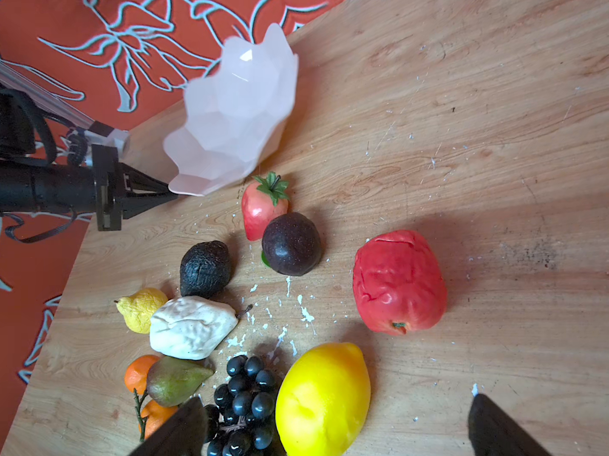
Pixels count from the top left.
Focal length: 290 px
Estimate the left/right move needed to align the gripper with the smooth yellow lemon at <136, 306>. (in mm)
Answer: Around 274mm to the left.
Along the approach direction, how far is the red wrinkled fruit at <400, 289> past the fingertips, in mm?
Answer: 96mm from the fingertips.
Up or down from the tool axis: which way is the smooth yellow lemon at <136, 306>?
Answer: You'd move down.
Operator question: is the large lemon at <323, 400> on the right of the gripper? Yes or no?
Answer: no
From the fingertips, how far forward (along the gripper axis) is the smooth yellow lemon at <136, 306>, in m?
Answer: 0.245m or so.
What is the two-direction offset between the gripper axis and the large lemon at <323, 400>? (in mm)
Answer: Go 12mm to the left and 92mm down.
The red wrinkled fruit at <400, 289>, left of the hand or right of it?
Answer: My answer: right.
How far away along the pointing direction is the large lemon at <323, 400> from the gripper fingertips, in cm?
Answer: Still 7.3cm.
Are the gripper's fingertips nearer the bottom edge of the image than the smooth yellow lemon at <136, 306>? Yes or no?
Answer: Yes.
